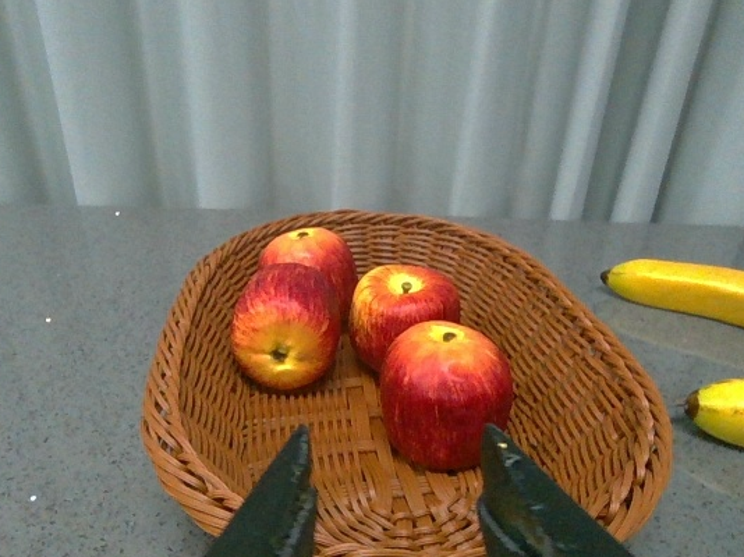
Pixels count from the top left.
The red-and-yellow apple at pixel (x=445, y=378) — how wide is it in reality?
roughly 0.065 meters
